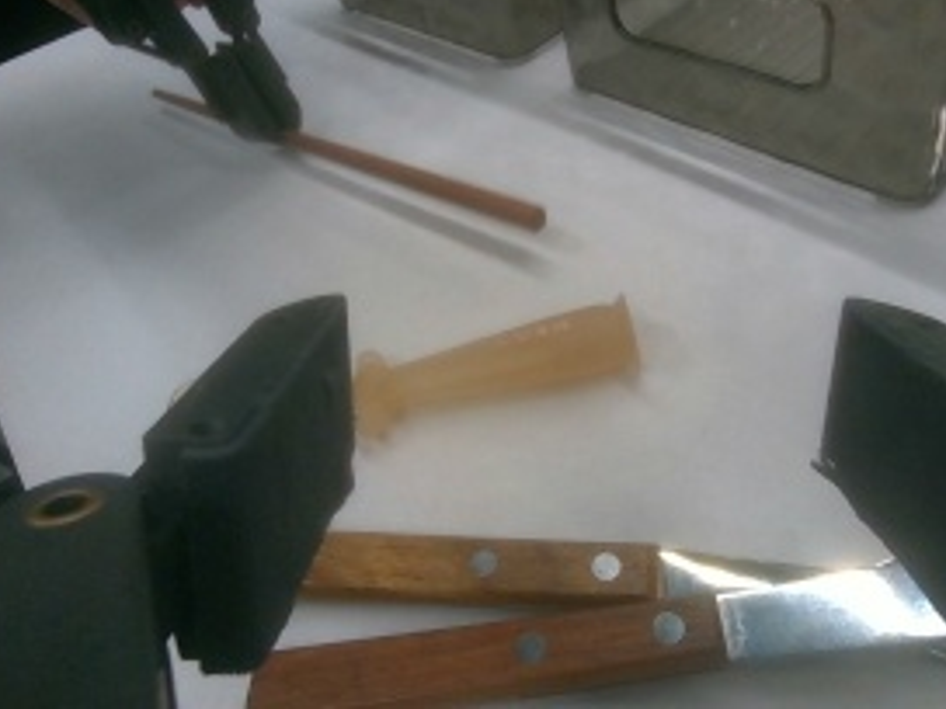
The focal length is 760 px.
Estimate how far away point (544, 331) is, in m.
0.208
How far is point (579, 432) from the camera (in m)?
0.196
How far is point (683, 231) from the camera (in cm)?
24.1
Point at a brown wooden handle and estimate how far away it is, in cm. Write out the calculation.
Location: (436, 568)
Opposite edges: (482, 603), (485, 541)
Apparent size = sqrt((485 - 482)**2 + (603 - 541)**2) = 62 px
True size ~ 1.3 cm
Distance = focal length * true size / apparent size = 760 * 1.3 / 62 = 15.9 cm
